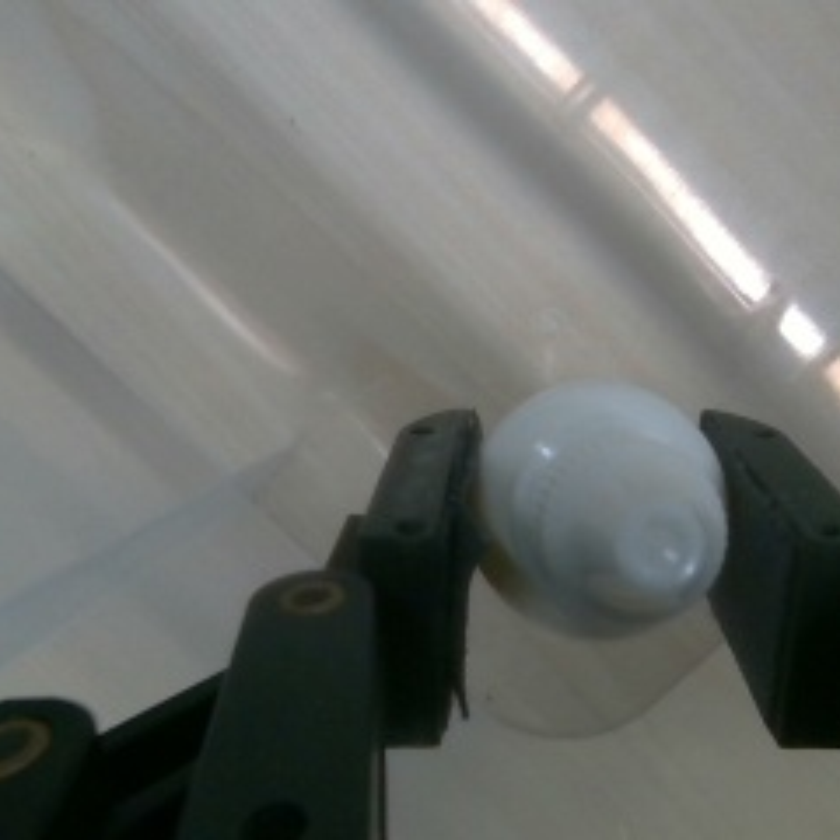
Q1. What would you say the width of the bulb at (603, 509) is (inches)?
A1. 1.1

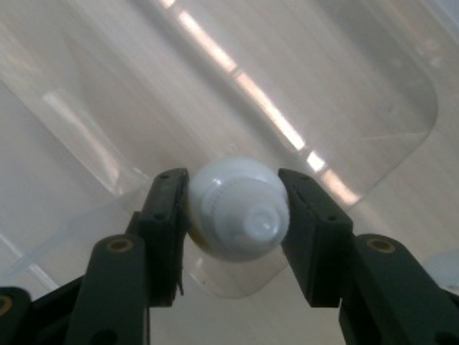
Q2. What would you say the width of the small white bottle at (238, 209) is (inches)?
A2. 1.1

